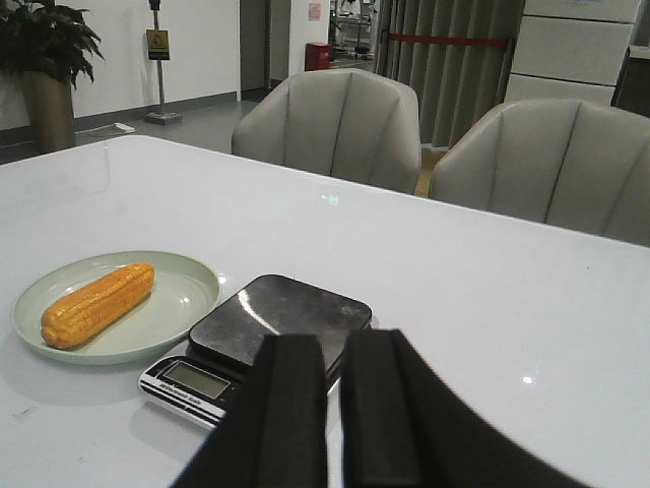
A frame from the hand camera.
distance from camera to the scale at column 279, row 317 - 482 millimeters
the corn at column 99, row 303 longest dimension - 125 millimeters
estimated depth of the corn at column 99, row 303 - 482 millimeters
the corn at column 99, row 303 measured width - 47 millimeters
